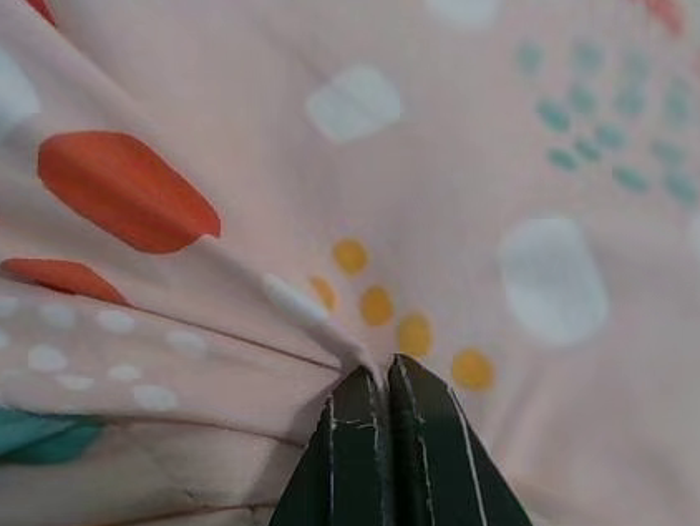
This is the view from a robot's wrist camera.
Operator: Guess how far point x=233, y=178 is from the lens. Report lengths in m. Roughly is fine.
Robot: I'd estimate 0.12 meters.
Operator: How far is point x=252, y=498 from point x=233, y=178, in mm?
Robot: approx 56 millimeters
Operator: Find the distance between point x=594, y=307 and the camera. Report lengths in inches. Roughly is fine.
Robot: Around 5 inches.
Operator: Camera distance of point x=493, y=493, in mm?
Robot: Its depth is about 76 millimeters.
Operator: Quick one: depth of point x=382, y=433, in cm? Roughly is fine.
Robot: The depth is 9 centimeters.
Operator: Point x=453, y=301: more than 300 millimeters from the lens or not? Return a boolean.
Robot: false
